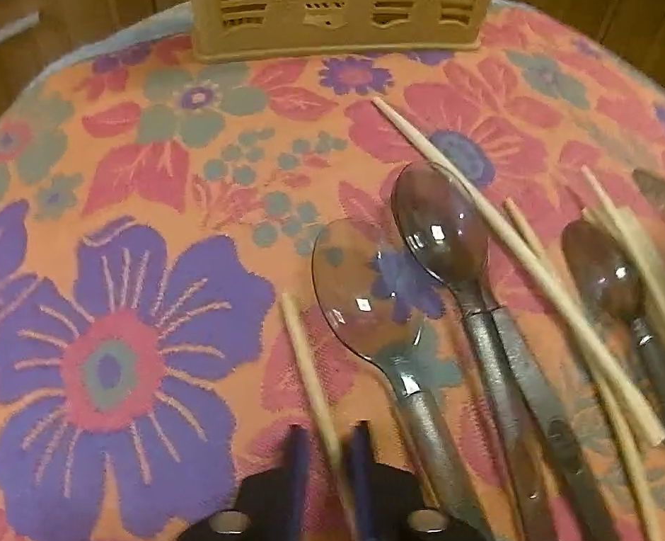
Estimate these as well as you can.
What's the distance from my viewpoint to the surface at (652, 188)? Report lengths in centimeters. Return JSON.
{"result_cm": 20.4}
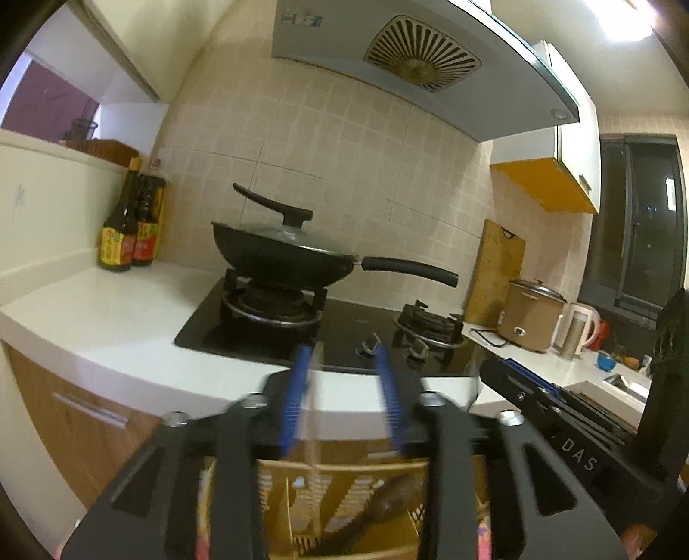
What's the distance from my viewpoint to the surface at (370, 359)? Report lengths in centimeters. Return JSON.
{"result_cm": 42.7}
